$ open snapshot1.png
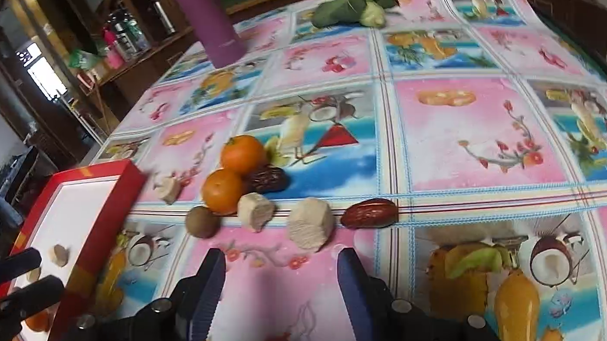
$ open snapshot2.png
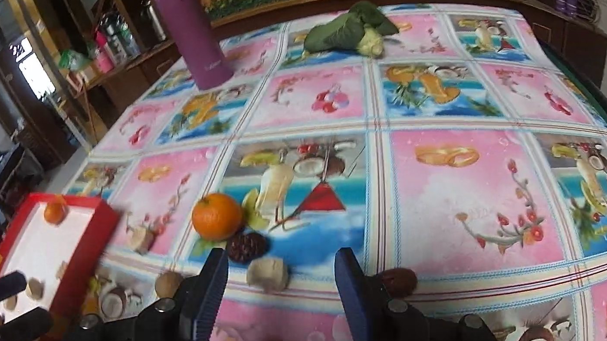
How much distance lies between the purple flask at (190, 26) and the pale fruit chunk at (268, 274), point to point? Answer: Roughly 0.364m.
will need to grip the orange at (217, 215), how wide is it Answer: Roughly 0.035m.
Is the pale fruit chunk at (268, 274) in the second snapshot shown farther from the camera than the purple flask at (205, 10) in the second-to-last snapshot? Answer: No.
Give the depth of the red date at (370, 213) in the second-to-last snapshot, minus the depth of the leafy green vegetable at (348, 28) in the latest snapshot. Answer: -0.176m.
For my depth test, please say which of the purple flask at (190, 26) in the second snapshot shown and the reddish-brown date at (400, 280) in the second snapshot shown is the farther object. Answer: The purple flask.
